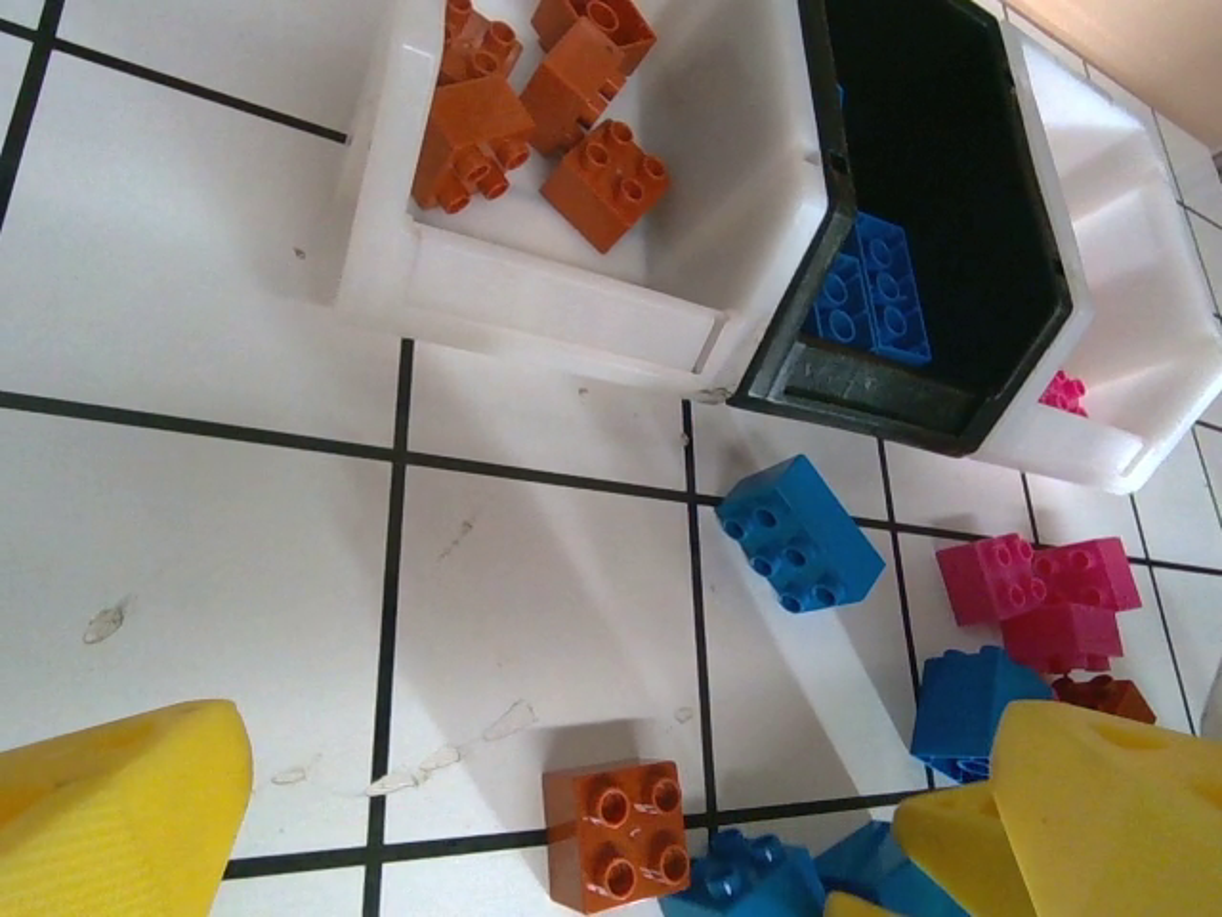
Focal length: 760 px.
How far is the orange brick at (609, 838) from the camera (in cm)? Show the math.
Real size ≈ 3.6 cm
Edges: (548, 843), (683, 832)
Size in the image = sqrt((683 - 548)^2 + (843 - 832)^2) = 135 px
Depth = focal length * real size / size in the image = 760 * 3.6 / 135 = 20.3 cm
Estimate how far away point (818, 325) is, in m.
0.278
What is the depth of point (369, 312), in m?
0.185
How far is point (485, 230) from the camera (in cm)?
24.5
